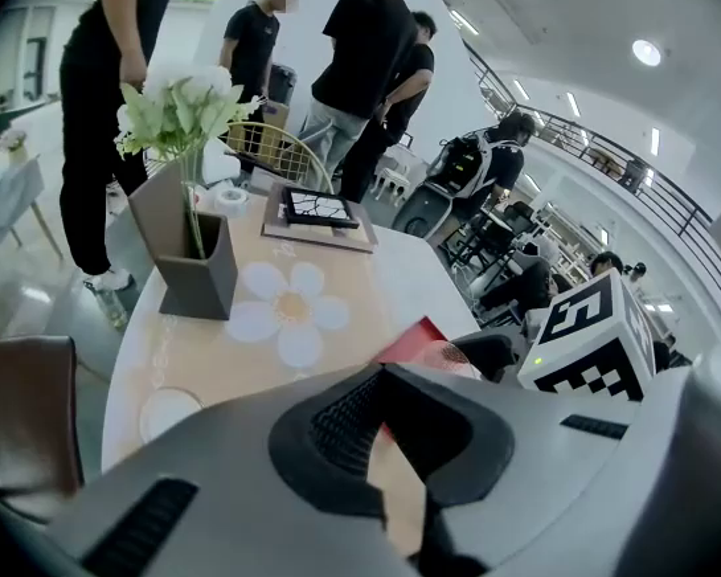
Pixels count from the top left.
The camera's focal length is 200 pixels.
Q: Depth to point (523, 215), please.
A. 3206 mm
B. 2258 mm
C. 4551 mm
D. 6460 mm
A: B.
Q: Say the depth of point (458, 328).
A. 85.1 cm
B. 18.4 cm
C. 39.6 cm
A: C.
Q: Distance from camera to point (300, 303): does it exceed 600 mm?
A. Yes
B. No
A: B.
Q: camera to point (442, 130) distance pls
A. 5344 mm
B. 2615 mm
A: B.
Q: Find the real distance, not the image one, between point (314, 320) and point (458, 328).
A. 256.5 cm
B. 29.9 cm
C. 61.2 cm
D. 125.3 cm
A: B.
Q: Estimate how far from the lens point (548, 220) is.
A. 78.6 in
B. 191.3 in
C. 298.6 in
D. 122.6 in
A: D.
